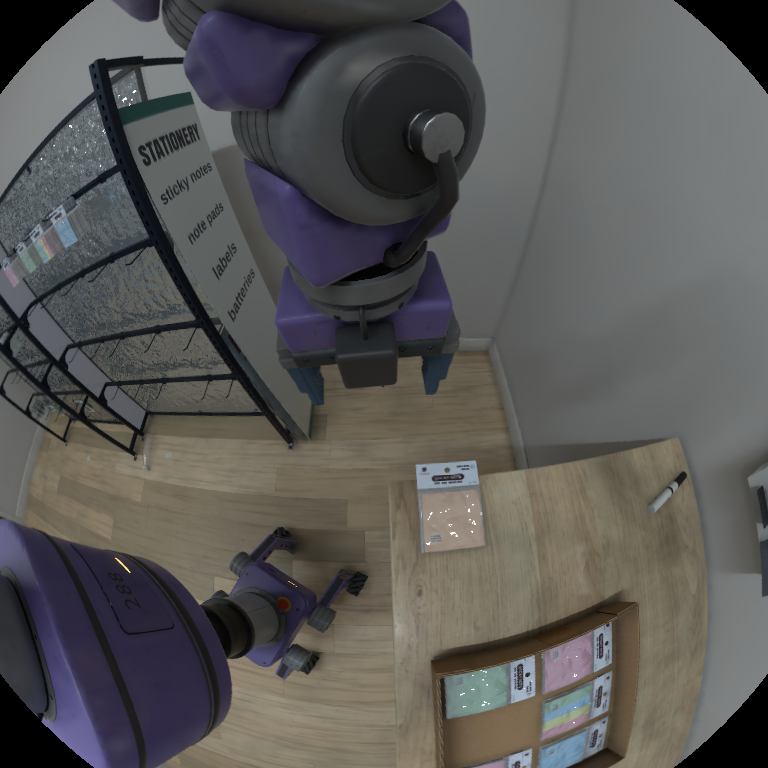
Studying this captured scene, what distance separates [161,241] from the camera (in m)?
0.425

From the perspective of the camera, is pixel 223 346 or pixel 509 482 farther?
pixel 223 346

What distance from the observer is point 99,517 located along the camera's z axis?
1024 mm

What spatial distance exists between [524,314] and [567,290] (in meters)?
0.345

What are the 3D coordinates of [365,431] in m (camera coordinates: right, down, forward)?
(-0.088, 0.225, 1.362)

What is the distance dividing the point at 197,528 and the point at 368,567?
84.2 cm

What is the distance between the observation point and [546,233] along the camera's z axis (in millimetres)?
861

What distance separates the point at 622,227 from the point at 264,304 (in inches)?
44.25

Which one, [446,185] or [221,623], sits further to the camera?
[221,623]

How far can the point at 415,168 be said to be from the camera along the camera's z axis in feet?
0.216

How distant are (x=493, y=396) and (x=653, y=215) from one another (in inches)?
45.94

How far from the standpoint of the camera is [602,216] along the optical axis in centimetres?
54.7

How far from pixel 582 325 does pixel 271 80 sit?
0.964 meters

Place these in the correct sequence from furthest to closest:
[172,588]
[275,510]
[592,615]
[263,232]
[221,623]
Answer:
[275,510] → [263,232] → [221,623] → [172,588] → [592,615]

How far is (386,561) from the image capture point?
103.3cm

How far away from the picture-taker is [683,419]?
0.369 metres

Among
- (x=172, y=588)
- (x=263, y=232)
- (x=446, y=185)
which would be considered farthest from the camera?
(x=263, y=232)

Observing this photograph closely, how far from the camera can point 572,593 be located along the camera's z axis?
262 millimetres

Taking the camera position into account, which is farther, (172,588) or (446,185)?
(172,588)

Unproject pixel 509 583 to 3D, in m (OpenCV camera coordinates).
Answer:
(0.160, 0.255, 0.285)

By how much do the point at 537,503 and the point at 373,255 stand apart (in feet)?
1.271

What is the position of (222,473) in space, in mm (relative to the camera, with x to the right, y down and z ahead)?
(-802, 445, 1241)

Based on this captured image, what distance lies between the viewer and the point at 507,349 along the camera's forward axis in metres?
1.364
